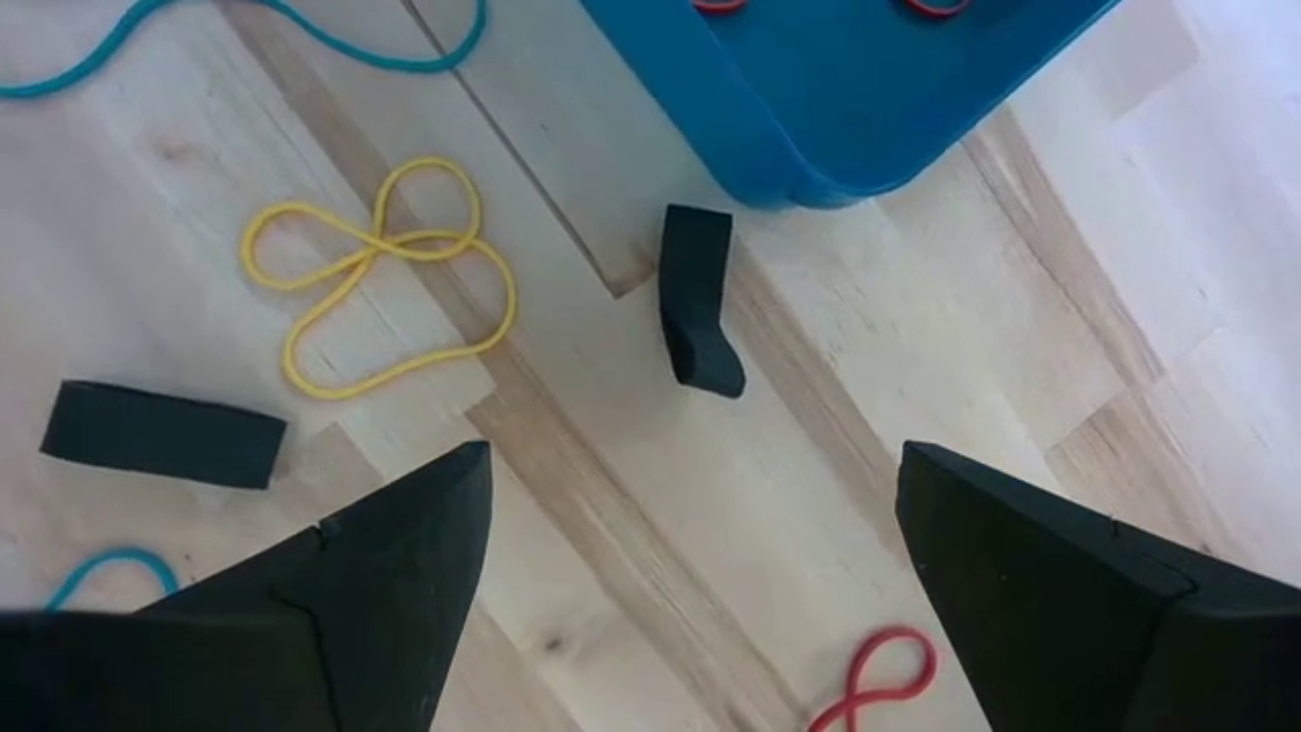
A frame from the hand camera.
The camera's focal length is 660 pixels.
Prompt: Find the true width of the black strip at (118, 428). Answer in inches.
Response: 0.8 inches.

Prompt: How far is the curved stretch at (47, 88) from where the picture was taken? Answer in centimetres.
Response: 18.0 centimetres.

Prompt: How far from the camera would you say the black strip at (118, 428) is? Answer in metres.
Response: 0.172 metres.

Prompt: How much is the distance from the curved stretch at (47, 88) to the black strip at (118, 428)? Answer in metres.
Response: 0.096 metres.

